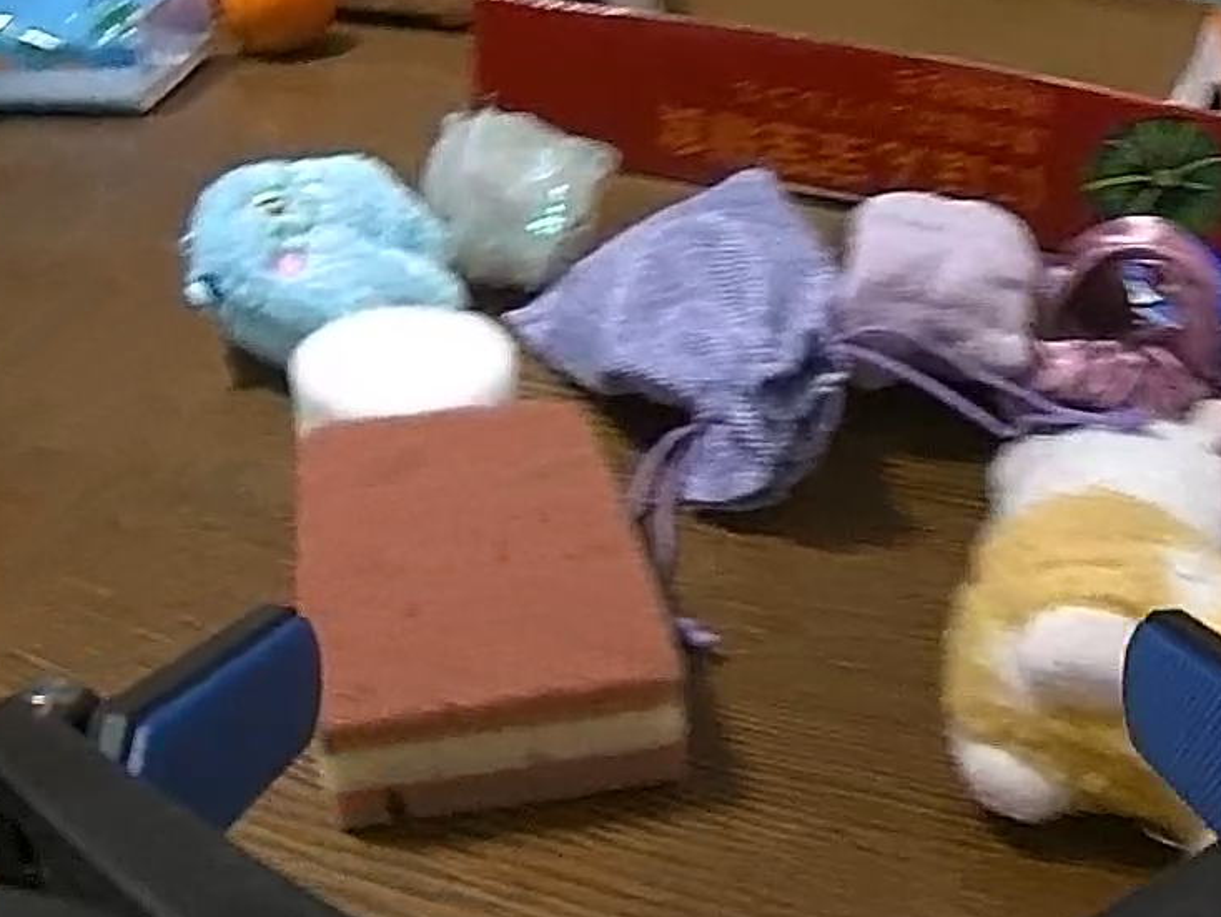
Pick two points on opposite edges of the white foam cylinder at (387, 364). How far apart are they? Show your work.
True span ≈ 6.0 cm
Opposite edges: (289, 381), (516, 344)
Span in the image = √((516 - 289)² + (381 - 344)²) = 230 px
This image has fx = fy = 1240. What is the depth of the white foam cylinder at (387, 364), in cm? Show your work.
Depth = focal length · true span / span in the image = 1240 · 6.0 / 230 = 32.3 cm
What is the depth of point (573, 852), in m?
0.218
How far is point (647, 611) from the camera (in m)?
0.232
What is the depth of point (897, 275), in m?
0.323
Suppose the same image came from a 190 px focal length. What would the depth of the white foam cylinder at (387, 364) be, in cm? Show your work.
Depth = focal length · true span / span in the image = 190 · 6.0 / 230 = 5.0 cm
